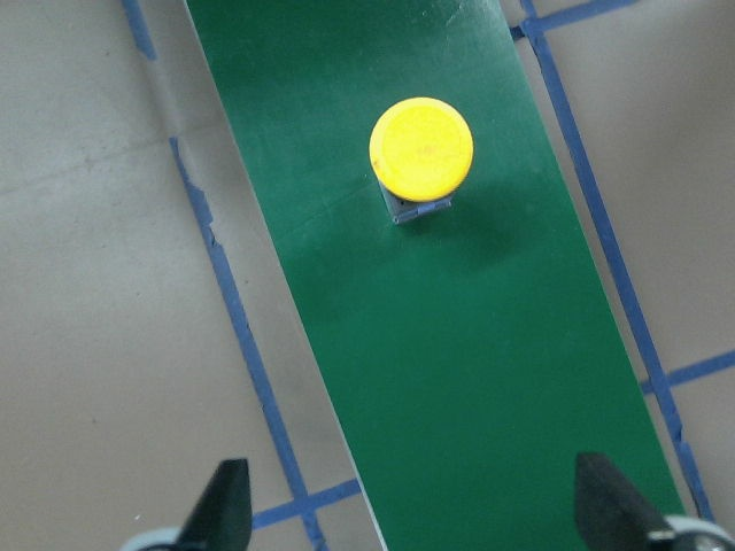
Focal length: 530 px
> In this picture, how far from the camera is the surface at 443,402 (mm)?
269 mm.
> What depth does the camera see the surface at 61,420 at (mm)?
343 mm.
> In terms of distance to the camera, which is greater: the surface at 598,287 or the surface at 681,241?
The surface at 681,241.
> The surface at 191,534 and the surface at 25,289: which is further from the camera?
The surface at 25,289.
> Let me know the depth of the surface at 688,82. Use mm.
340 mm.
